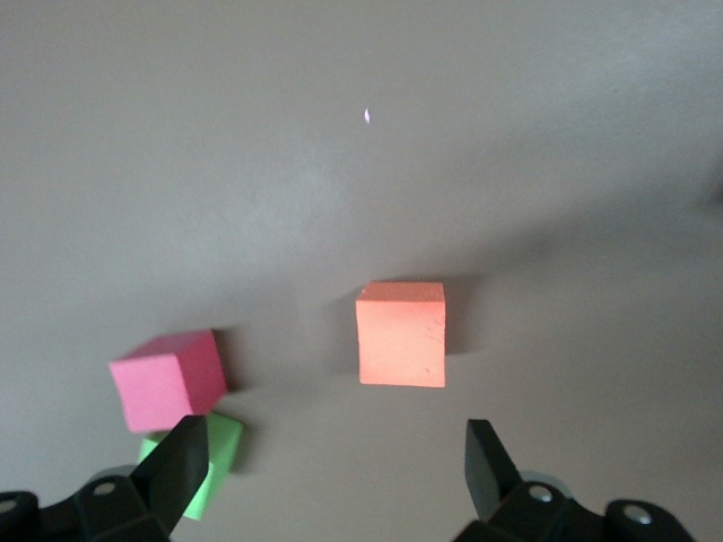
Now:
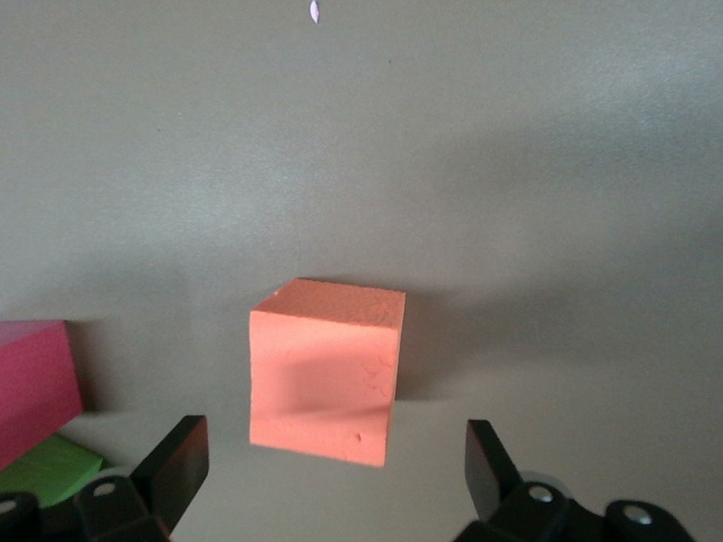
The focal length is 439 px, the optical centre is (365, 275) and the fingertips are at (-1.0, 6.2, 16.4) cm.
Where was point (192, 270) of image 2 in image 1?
[298, 285]
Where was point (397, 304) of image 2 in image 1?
[439, 289]
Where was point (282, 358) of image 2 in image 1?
[377, 328]
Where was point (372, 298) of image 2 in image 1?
[422, 288]
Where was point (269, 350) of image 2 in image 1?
[368, 324]
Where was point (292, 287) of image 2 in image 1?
[371, 287]
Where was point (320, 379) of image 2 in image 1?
[401, 338]
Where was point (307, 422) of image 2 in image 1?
[395, 366]
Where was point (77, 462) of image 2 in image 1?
[226, 427]
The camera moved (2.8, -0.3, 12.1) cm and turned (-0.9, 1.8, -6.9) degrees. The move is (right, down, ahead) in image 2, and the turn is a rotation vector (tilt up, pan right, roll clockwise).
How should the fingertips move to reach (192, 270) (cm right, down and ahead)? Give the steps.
Match in image 1: (298, 285)
Lens distortion: small
Without the rotation = (298, 285) rotated by (0.9, -1.8, 6.9) degrees = (284, 269)
Parallax in x = 284 − 192 = 92 px
Pixels from centre = 284 − 365 = -81 px
Depth = (focal length × move right − pixels from centre × move ahead) ÷ parallax = (439 × 2.8 − (-81) × 12.1) ÷ 92 = (1229.2 − (-980.1)) ÷ 92 = 2209.3 ÷ 92 = 24.0 cm
Right of the camera = (x − centre x) × depth ÷ focal length = (192 − 365) × 24.0 ÷ 439 = -9.5 cm
Down from the camera = (y − centre y) × depth ÷ focal length = (270 − 275) × 24.0 ÷ 439 = -0.3 cm
From the fingertips = (right, down, depth) − fingertips = (-9.5, -0.3, 24.0) − (-1.0, 6.2, 16.4) = (-8.5, -6.5, 7.6) cm
Between the fingers? no
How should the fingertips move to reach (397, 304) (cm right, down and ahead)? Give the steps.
Match in image 1: (439, 289)
Lens distortion: small
Without the rotation = (439, 289) rotated by (0.9, -1.8, 6.9) degrees = (423, 290)
Parallax in x = 423 − 397 = 26 px
Pixels from centre = 423 − 365 = 58 px
Depth = (focal length × move right − pixels from centre × move ahead) ÷ parallax = (439 × 2.8 − 58 × 12.1) ÷ 26 = (1229.2 − 701.8) ÷ 26 = 527.4 ÷ 26 = 20.3 cm
Right of the camera = (x − centre x) × depth ÷ focal length = (397 − 365) × 20.3 ÷ 439 = 1.5 cm
Down from the camera = (y − centre y) × depth ÷ focal length = (304 − 275) × 20.3 ÷ 439 = 1.3 cm
From the fingertips = (right, down, depth) − fingertips = (1.5, 1.3, 20.3) − (-1.0, 6.2, 16.4) = (2.5, -4.9, 3.9) cm
Between the fingers? no
